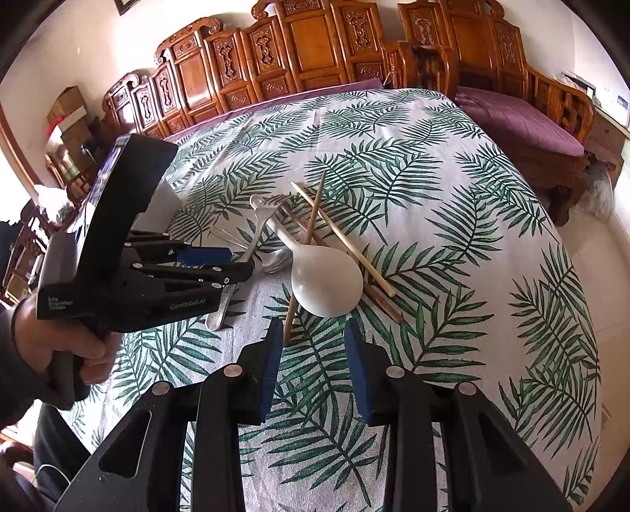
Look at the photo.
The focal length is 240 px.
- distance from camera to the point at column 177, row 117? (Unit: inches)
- Its depth is about 44.5 in.
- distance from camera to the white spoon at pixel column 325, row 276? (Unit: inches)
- Its depth is about 7.1 in.
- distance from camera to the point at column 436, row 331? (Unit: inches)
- Its depth is about 6.1 in.
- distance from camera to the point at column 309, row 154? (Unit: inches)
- Its depth is about 13.0 in.
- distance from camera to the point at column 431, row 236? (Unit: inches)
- Its depth is about 7.9 in.
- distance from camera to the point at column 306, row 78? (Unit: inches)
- Its depth is about 36.7 in.
